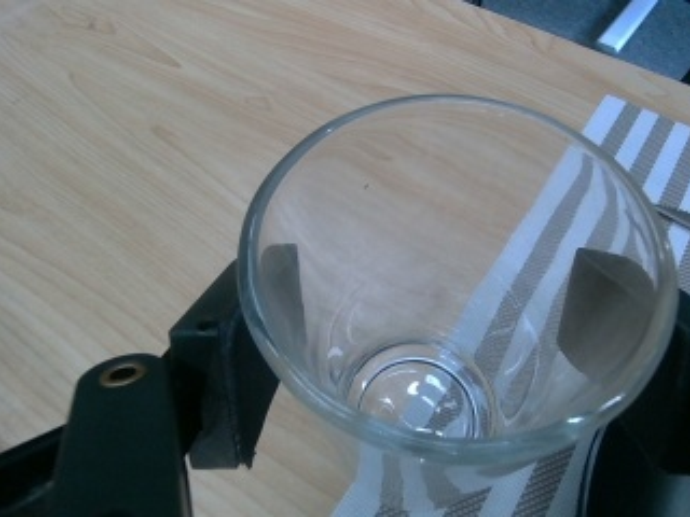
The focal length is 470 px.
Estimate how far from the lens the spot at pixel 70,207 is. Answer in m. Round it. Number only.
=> 0.28
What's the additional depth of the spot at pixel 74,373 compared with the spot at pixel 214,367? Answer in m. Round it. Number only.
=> 0.15
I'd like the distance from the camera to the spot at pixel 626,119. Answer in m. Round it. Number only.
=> 0.30
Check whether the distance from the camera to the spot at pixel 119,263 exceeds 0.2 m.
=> Yes
